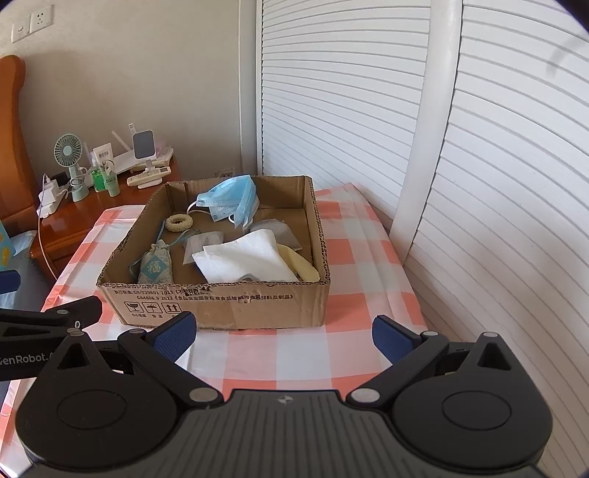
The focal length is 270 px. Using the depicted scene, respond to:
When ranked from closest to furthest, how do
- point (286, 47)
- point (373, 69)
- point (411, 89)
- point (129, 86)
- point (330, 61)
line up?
point (411, 89) < point (373, 69) < point (330, 61) < point (286, 47) < point (129, 86)

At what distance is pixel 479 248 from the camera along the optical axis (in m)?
0.296

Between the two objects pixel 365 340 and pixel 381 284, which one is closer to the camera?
pixel 365 340

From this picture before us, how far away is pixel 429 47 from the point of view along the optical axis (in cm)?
24.9

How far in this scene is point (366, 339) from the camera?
0.293 m

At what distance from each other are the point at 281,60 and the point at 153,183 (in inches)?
20.82

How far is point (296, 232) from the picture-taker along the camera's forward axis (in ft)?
1.378

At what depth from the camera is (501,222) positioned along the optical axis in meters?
0.255

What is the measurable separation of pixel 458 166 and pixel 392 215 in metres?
0.206

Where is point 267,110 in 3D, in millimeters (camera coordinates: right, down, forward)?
(-68, -503, 880)

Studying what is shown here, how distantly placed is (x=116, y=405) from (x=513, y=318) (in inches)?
15.72

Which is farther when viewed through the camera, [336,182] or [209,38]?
[209,38]

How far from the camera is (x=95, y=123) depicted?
0.712 m

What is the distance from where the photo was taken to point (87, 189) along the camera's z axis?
0.687 m

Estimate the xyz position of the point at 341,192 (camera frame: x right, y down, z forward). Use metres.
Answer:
(0.113, -0.123, 0.547)

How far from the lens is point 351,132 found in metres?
0.526

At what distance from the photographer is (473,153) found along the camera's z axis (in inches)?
10.44

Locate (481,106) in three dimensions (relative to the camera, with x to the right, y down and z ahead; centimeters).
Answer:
(23.1, -17.3, 22.8)

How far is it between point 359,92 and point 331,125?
129 mm

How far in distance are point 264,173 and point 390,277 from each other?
2.704 ft

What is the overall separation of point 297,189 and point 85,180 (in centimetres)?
71.1

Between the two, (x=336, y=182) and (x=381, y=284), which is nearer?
(x=381, y=284)

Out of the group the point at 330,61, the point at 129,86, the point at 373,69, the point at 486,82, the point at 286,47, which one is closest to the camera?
the point at 486,82
